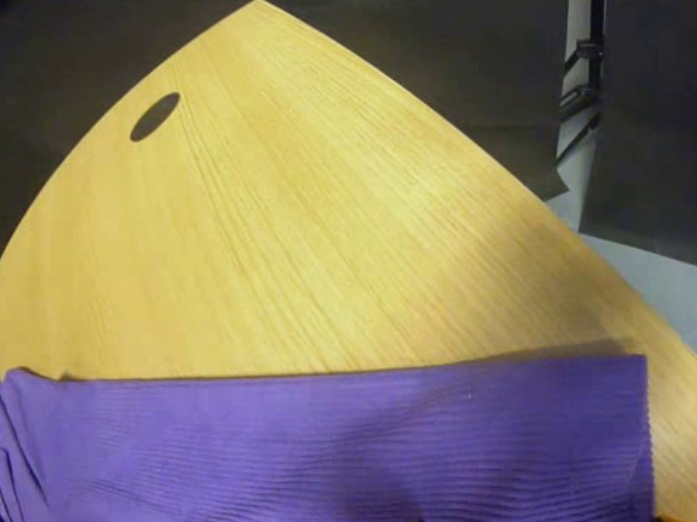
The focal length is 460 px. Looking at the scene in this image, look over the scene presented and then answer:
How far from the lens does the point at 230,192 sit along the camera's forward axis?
24.7 centimetres

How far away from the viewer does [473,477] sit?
0.13m

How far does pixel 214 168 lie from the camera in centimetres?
26.5

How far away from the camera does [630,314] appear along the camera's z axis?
131mm

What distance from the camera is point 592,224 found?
97.2 centimetres

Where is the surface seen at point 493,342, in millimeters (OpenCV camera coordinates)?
(50, 32, 150)

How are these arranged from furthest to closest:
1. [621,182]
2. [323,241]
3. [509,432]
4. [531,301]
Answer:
[621,182] > [323,241] > [531,301] > [509,432]

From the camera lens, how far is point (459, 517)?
12.3 centimetres

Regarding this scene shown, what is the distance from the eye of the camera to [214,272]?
0.746 ft

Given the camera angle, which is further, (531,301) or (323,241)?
(323,241)

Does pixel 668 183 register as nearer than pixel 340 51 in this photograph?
No

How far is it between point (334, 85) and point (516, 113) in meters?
0.62

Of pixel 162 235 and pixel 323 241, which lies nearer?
pixel 323 241

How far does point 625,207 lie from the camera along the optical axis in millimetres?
820

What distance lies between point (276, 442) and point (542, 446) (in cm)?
10.3

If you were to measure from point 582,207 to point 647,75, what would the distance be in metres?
0.51

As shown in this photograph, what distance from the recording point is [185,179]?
0.28m

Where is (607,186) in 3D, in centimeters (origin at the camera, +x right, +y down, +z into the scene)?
(51.2, -19.6, 82.1)

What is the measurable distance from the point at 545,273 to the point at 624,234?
926 millimetres

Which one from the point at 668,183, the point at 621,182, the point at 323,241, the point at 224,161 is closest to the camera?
the point at 323,241

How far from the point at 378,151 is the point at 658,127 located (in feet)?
1.97

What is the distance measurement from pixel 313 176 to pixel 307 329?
0.09 meters

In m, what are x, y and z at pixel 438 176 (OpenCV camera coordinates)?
(0.036, -0.041, 0.190)
